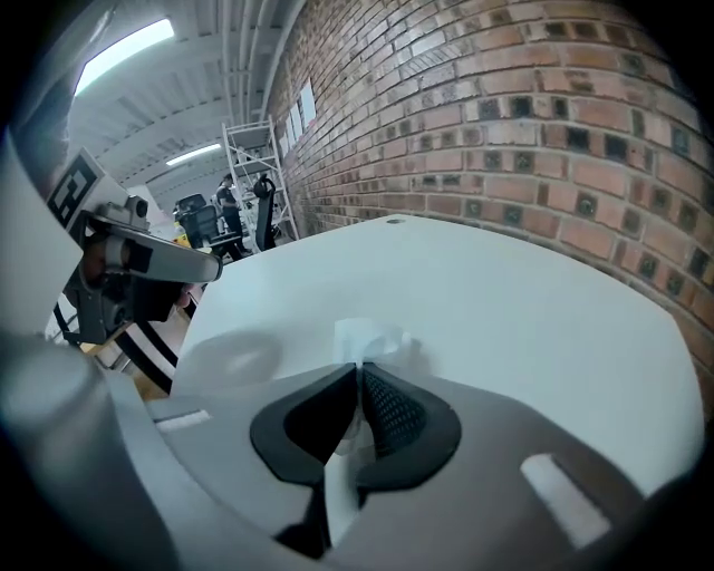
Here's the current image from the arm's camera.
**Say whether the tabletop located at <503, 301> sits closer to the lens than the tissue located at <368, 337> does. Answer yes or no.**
no

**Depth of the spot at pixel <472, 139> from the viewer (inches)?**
I'd say 10.9 in.

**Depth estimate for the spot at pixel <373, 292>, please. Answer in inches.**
It's roughly 7.9 in from the lens.

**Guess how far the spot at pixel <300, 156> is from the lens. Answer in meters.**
Around 1.176 m.

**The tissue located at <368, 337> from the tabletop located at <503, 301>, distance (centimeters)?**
Around 16.0 cm, point to point.

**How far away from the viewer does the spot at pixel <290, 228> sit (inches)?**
The spot at pixel <290, 228> sits about 93.4 in away.

